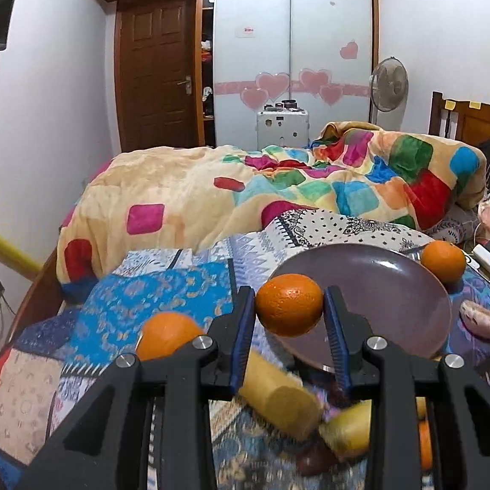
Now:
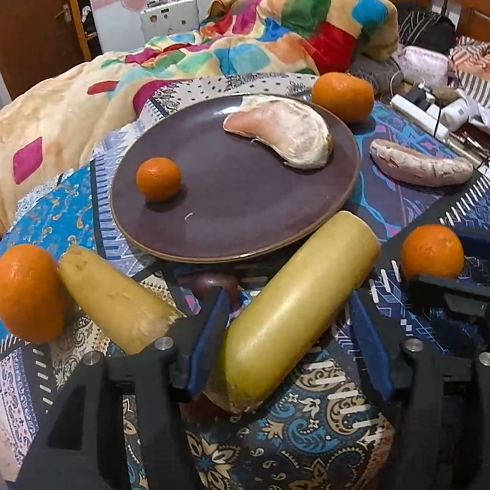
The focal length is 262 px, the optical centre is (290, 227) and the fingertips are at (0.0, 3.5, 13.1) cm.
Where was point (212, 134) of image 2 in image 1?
[344, 276]
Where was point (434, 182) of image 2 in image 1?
out of view
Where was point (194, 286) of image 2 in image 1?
[330, 389]
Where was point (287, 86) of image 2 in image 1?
[401, 242]
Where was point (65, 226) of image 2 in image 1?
[202, 307]
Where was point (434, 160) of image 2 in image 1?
out of view
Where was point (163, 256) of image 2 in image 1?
[307, 363]
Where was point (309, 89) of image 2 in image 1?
[417, 248]
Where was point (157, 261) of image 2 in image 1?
[298, 363]
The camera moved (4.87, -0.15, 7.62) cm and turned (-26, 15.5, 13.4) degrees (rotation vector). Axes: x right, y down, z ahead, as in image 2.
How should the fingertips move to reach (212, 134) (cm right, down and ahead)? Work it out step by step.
Match in image 1: (344, 276)
Lens distortion: too large to triangulate
Estimated depth ≈ 22.5 cm
Right of the camera ≈ -7.3 cm
Down from the camera ≈ -8.7 cm
Offset = (right, down, depth) - fingertips = (-7.3, -8.7, 22.5) - (0.0, 3.5, 13.1) = (-7.3, -12.2, 9.4) cm
Would the fingertips close on that exact spot? no
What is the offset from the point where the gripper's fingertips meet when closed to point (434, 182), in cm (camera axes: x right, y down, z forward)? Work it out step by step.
Match in image 1: out of view, so can't triangulate
Estimated depth ≈ 18.2 cm
Right of the camera ≈ 11.3 cm
Down from the camera ≈ -3.5 cm
Offset = (right, down, depth) - fingertips = (11.3, -3.5, 18.2) - (0.0, 3.5, 13.1) = (11.3, -7.0, 5.1) cm
Would the fingertips close on that exact spot? no
